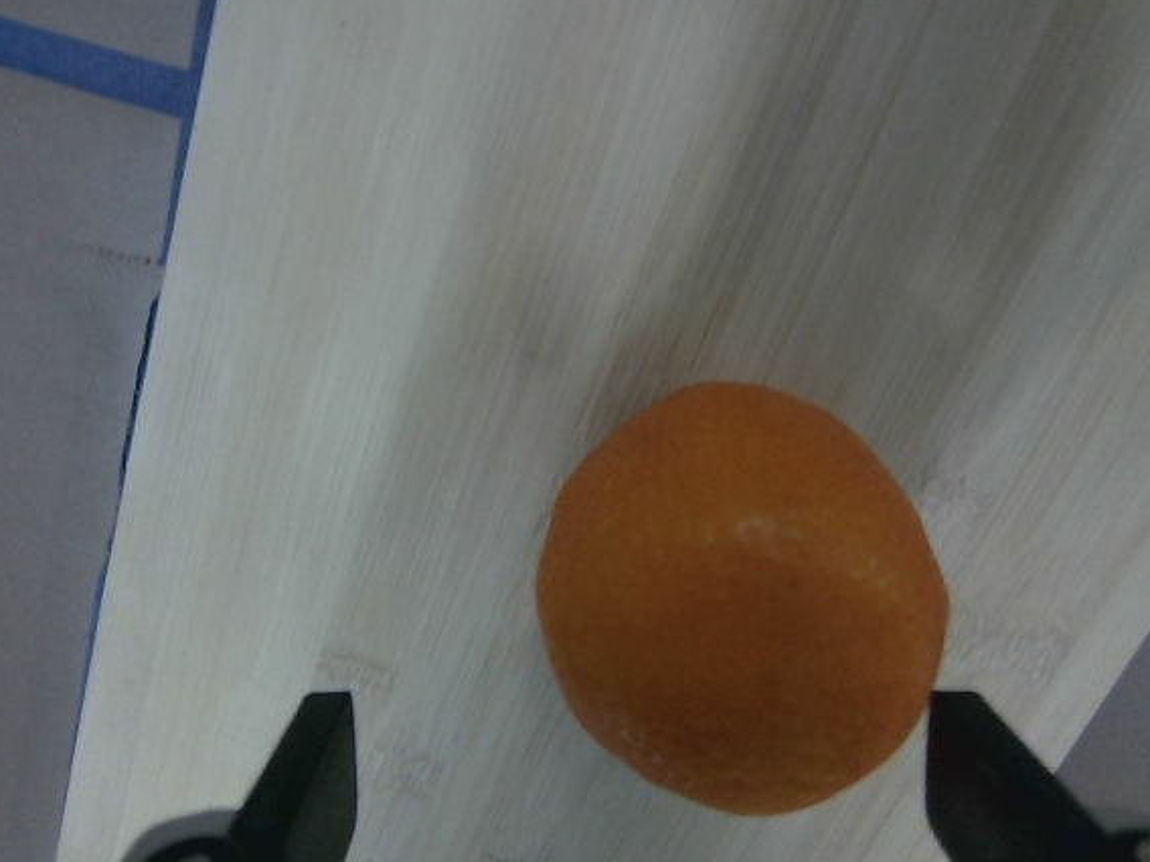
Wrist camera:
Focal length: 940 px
Looking at the orange, how wide is it?
Answer: Approximately 0.068 m.
please estimate depth for the orange
Answer: Approximately 0.143 m.
